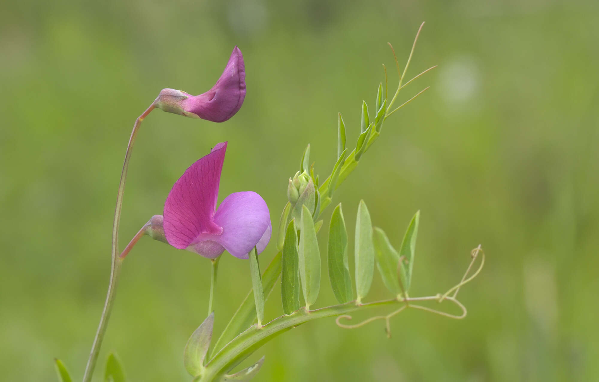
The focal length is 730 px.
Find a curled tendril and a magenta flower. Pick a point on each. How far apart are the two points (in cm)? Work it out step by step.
Curled tendril: pixel (427, 298), depth ≈ 15.7 cm
Magenta flower: pixel (213, 221), depth ≈ 17.3 cm
Gap across the image ≈ 5.1 cm
Depth gap = 17.3 - 15.7 = 1.6 cm
Distance = √(gap across the image² + depth gap²) = √(5.1² + 1.6²) = 5.3 cm
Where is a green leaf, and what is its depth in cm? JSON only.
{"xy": [364, 251], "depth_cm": 17.7}
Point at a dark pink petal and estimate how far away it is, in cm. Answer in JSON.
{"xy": [194, 201], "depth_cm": 16.9}
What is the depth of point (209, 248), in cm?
17.0
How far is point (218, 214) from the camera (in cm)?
17.3
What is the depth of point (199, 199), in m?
0.170
